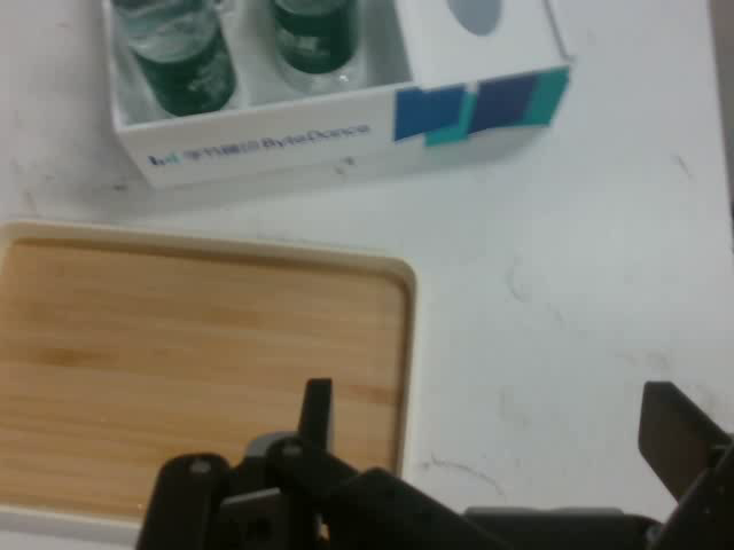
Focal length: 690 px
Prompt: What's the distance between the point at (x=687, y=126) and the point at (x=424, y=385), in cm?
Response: 27.0 cm

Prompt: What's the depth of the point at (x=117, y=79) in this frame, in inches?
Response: 17.5 in

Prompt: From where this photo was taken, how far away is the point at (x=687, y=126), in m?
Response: 0.504 m

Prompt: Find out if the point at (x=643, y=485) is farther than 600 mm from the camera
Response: no

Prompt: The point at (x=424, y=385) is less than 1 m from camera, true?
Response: yes

